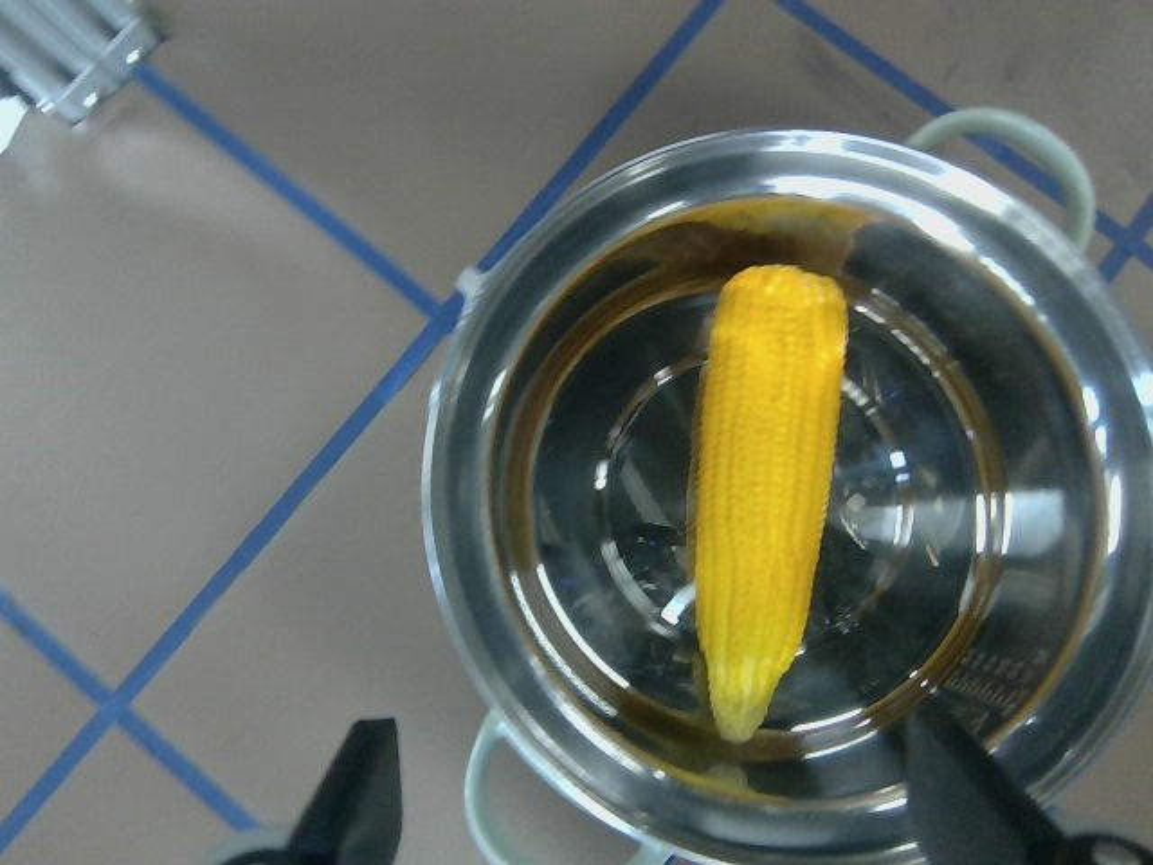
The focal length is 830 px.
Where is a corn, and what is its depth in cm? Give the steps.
Position in the image: (770, 391)
Edge pixels: (731, 739), (784, 266)
Apparent span = √((784 - 731)² + (739 - 266)²) = 476 px
Actual span ≈ 17.3 cm
Depth = focal length · actual span / apparent span = 830 · 17.3 / 476 = 30.2 cm
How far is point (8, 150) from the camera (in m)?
0.416
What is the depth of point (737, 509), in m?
0.291
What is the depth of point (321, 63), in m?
0.417
